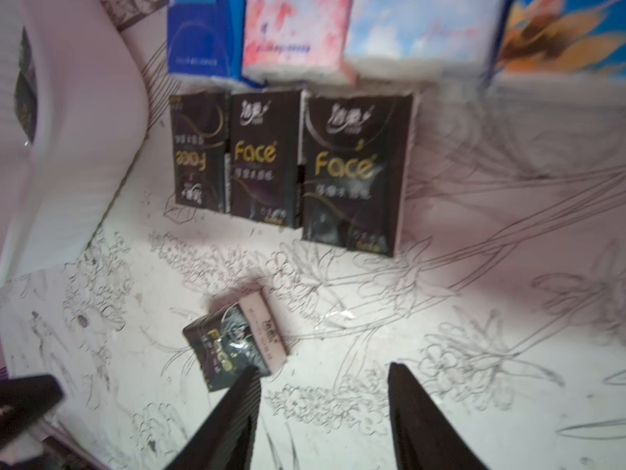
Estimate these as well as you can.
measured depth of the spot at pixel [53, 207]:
20.1 centimeters
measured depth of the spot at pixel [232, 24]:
12.4 centimeters
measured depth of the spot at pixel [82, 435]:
37.9 centimeters
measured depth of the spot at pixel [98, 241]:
27.6 centimeters
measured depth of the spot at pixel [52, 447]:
41.7 centimeters
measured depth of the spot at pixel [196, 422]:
24.3 centimeters
